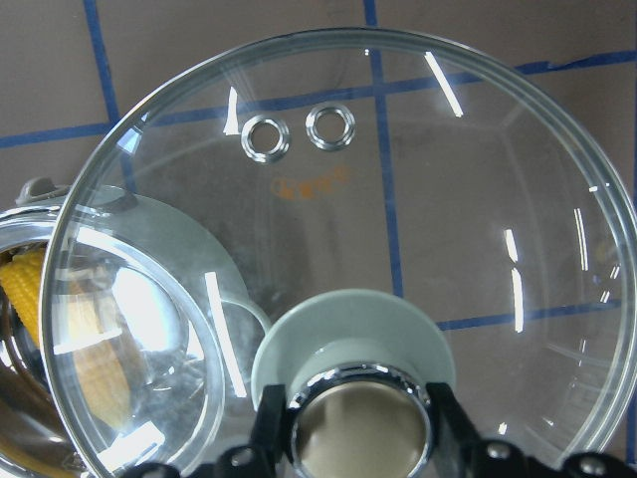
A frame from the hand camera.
The camera is separated from the spot at [193, 293] by 24.5 centimeters.
The distance between the camera and the spot at [604, 398] comes out to 22.2 centimeters.
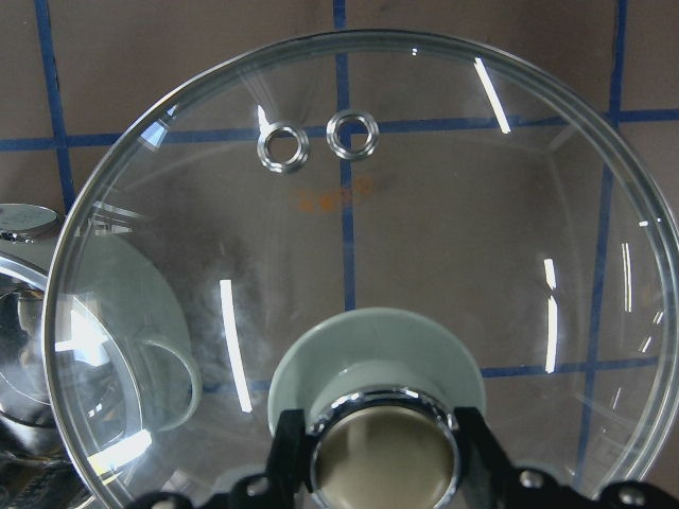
The camera is separated from the spot at [437, 247] by 41.9 centimeters.
The distance between the camera and the spot at [15, 246] comes out to 31.8 centimeters.
